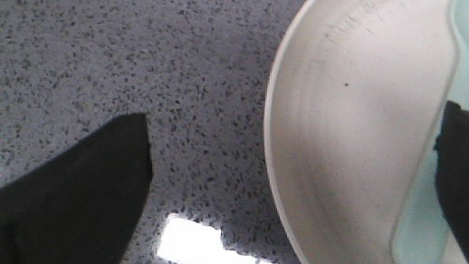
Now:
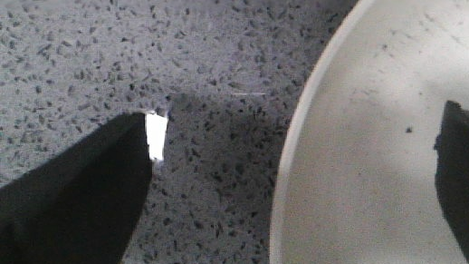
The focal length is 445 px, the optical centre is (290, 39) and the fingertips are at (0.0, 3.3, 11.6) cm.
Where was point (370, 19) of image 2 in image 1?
[313, 17]
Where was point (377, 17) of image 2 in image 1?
[317, 17]
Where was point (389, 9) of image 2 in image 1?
[325, 12]
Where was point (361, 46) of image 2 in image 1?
[311, 34]
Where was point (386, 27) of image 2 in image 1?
[325, 23]
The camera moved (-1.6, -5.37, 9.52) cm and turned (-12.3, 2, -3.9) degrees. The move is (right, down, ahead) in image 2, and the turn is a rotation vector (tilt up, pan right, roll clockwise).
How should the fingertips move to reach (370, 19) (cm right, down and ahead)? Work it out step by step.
Match in image 1: (313, 17)
Lens distortion: small
Corrected for the turn = (313, 17) rotated by (12.3, -2, 3.9) degrees = (303, -80)
Parallax in y = -80 − 19 = -99 px
Pixels from centre = -80 − 39 = -119 px
Depth = (focal length × move down − pixels from centre × move ahead) ÷ parallax = (445 × (-5.37) − (-119) × 9.52) ÷ (-99) = (-2389.65 − (-1132.88)) ÷ (-99) = -1256.77 ÷ (-99) = 12.7 cm
Right of the camera = (x − centre x) × depth ÷ focal length = (370 − 290) × 12.7 ÷ 445 = 2.3 cm
Down from the camera = (y − centre y) × depth ÷ focal length = (19 − 39) × 12.7 ÷ 445 = -0.6 cm
From the fingertips = (right, down, depth) − fingertips = (2.3, -0.6, 12.7) − (0.0, 3.3, 11.6) = (2.3, -3.9, 1.1) cm
Between the fingers? no
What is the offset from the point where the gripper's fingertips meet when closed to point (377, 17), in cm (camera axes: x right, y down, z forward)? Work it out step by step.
Match in image 1: (317, 17)
Lens distortion: small
Corrected for the turn = (317, 17) rotated by (12.3, -2, 3.9) degrees = (307, -80)
Parallax in y = -80 − 17 = -97 px
Pixels from centre = -80 − 39 = -119 px
Depth = (focal length × move down − pixels from centre × move ahead) ÷ parallax = (445 × (-5.37) − (-119) × 9.52) ÷ (-97) = (-2389.65 − (-1132.88)) ÷ (-97) = -1256.77 ÷ (-97) = 13.0 cm
Right of the camera = (x − centre x) × depth ÷ focal length = (377 − 290) × 13.0 ÷ 445 = 2.5 cm
Down from the camera = (y − centre y) × depth ÷ focal length = (17 − 39) × 13.0 ÷ 445 = -0.6 cm
From the fingertips = (right, down, depth) − fingertips = (2.5, -0.6, 13.0) − (0.0, 3.3, 11.6) = (2.5, -3.9, 1.4) cm
Between the fingers? no
